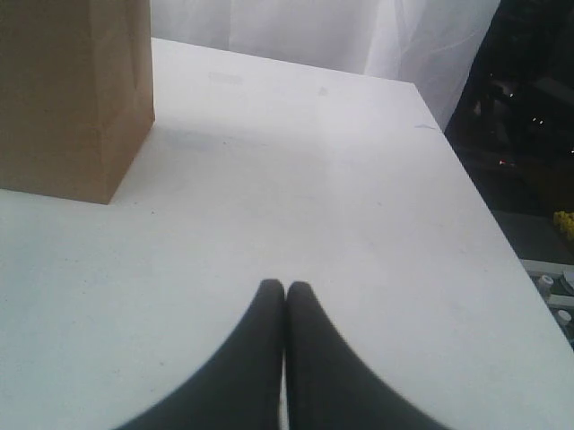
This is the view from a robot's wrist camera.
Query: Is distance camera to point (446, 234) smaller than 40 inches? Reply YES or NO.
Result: YES
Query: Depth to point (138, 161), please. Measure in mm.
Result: About 428 millimeters
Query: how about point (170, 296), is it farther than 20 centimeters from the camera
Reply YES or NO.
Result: YES
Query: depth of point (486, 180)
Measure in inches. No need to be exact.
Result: About 69 inches
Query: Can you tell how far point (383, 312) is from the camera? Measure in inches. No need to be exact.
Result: About 13 inches
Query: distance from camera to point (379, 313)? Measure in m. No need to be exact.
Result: About 0.32 meters
